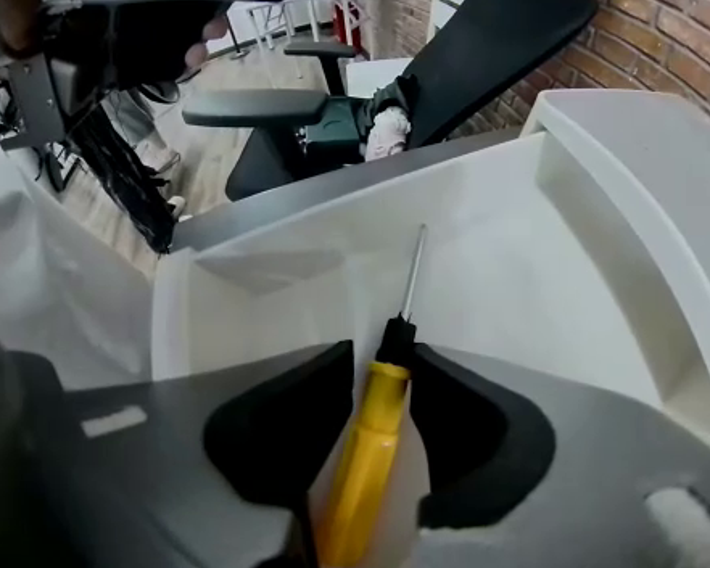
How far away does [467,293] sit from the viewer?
11.8 centimetres

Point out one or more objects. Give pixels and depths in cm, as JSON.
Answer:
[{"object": "open white plastic box", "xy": [593, 274], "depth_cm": 10.5}]

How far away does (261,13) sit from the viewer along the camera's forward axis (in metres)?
1.63

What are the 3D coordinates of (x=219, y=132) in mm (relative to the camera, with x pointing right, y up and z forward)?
(-1056, 1071, 1494)

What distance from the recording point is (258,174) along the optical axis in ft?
2.02

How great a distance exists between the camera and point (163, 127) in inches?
67.50

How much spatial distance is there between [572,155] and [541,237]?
53 millimetres

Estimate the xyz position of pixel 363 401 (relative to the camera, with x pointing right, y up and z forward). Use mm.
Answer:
(3, -49, 100)

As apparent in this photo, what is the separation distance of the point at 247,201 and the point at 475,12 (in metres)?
0.68

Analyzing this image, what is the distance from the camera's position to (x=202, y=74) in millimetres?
2116

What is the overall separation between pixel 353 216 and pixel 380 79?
3.317 ft

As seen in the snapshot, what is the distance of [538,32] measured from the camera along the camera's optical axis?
18.1 centimetres

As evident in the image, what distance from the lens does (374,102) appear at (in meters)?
0.56

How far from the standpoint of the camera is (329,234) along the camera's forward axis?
107mm

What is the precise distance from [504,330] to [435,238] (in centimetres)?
6.0

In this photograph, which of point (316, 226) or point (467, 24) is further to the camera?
point (467, 24)

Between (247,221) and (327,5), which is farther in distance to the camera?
(327,5)

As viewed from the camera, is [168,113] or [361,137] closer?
[361,137]
